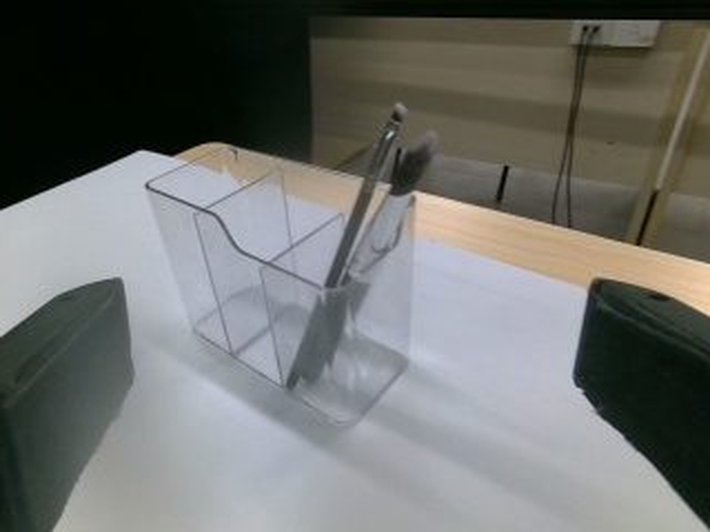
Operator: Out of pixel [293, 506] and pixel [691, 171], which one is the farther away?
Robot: Of pixel [293, 506] and pixel [691, 171], the more distant from the viewpoint is pixel [691, 171].
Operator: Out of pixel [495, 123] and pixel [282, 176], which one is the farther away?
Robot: Of pixel [495, 123] and pixel [282, 176], the more distant from the viewpoint is pixel [495, 123].
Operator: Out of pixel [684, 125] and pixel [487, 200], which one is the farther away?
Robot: Of pixel [684, 125] and pixel [487, 200], the more distant from the viewpoint is pixel [487, 200].
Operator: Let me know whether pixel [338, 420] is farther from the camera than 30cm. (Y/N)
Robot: N
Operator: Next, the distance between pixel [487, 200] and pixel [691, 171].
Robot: The real-world distance between pixel [487, 200] and pixel [691, 171] is approximately 65.9cm.
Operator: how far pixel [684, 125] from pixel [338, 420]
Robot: A string stretched from pixel [684, 125] to pixel [338, 420] would measure 129.4cm.
